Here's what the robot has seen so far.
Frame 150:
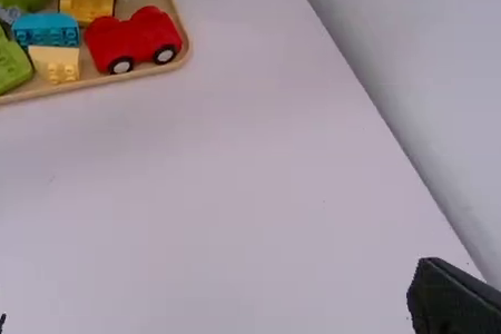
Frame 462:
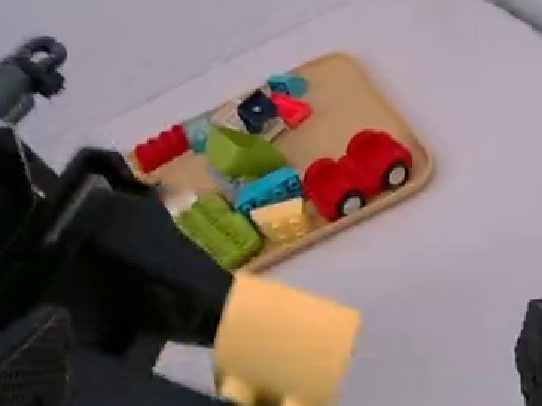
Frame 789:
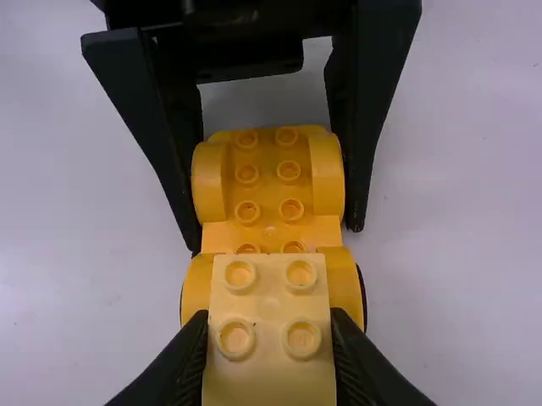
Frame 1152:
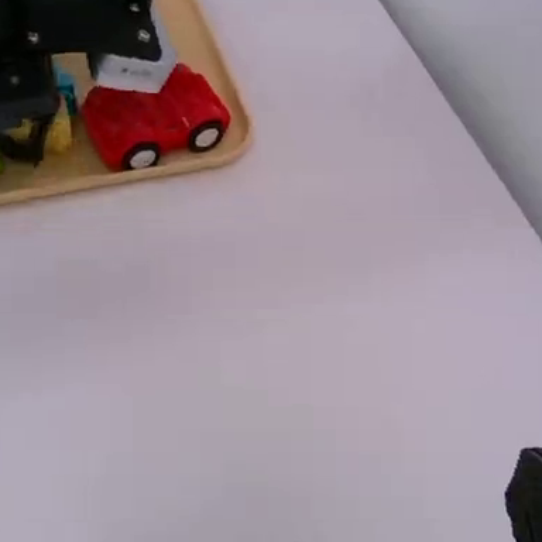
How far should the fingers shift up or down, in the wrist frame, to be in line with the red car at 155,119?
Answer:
0.4 inches up
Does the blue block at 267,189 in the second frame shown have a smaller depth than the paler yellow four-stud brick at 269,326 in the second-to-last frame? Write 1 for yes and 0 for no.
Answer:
0
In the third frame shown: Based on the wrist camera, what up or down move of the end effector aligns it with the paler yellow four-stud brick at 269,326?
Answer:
0.3 inches up
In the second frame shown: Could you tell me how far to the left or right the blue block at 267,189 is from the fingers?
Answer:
1.1 inches left
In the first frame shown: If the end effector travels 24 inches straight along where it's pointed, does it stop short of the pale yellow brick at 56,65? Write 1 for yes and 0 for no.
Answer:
0
